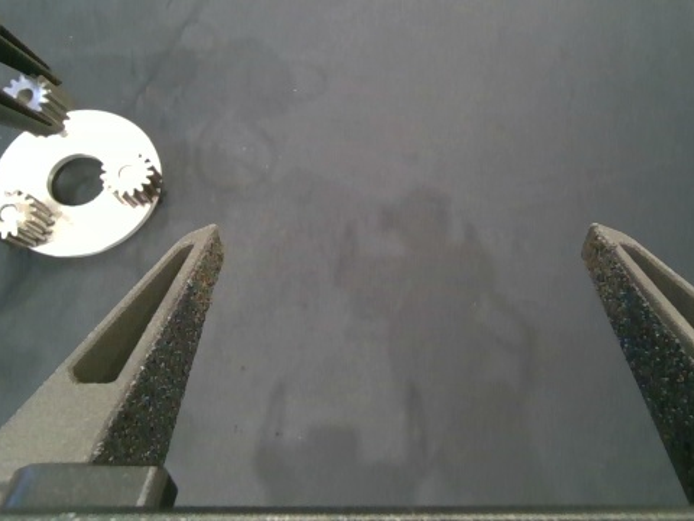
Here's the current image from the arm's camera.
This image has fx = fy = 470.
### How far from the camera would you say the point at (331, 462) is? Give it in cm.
36.0 cm

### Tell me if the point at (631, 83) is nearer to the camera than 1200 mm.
yes

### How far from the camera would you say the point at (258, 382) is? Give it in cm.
37.5 cm

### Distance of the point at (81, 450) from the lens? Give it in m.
0.066 m

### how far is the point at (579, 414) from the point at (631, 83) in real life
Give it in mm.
342 mm

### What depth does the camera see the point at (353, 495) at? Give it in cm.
35.3 cm

